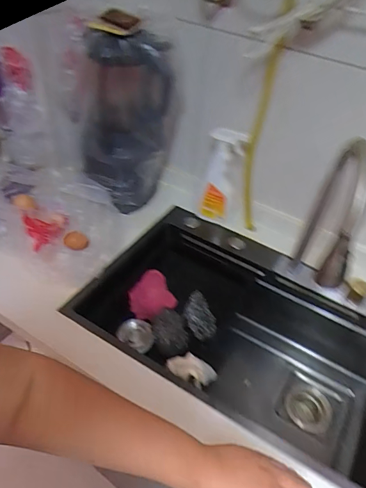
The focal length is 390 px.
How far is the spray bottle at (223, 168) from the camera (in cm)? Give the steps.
Endpoints: (230, 129), (208, 219)
Real span ≈ 23.1 cm
Span in the image = √((230 − 208)² + (219 − 129)²) = 93 px
Distance from the camera = focal length × real span ÷ span in the image = 390 × 23.1 ÷ 93 = 96.9 cm
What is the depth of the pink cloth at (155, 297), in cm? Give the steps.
Endpoints: (129, 306), (167, 287)
Real span ≈ 10.6 cm
Span in the image = √((167 − 129)² + (306 − 287)²) = 42 px
Distance from the camera = focal length × real span ÷ span in the image = 390 × 10.6 ÷ 42 = 98.4 cm
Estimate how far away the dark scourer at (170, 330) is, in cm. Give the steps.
Endpoints: (169, 308), (169, 357)
Real span ≈ 11.2 cm
Span in the image = 357 − 308 = 49 px
Distance from the camera = focal length × real span ÷ span in the image = 390 × 11.2 ÷ 49 = 89.1 cm
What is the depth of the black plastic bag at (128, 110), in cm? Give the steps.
Endpoints: (131, 35), (125, 214)
Real span ≈ 41.4 cm
Span in the image = √((131 − 125)² + (214 − 35)²) = 179 px
Distance from the camera = focal length × real span ÷ span in the image = 390 × 41.4 ÷ 179 = 90.2 cm
